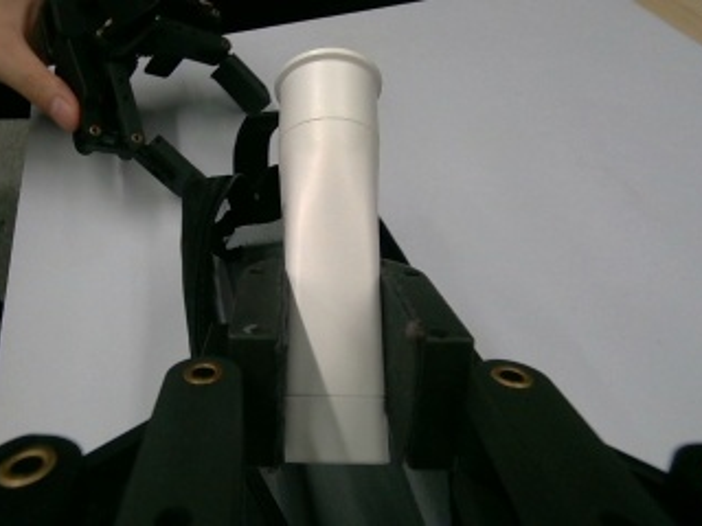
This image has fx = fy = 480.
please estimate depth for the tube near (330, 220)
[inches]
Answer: 3.8 inches from the camera.
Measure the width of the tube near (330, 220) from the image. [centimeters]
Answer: It's about 1.9 centimeters across.
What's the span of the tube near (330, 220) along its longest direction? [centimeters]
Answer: It's about 9.1 centimeters long.
